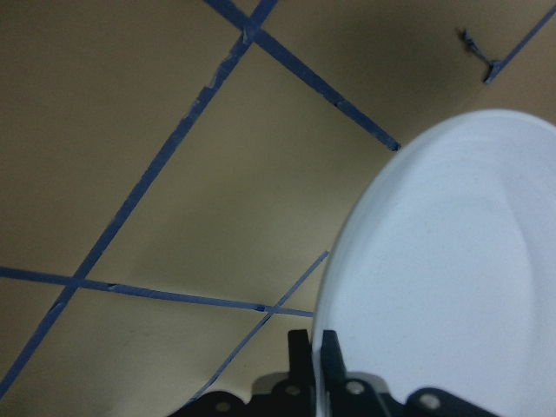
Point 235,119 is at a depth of 29.9 cm.
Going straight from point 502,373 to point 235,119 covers 23.0 cm.
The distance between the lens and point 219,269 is 42.2 cm.
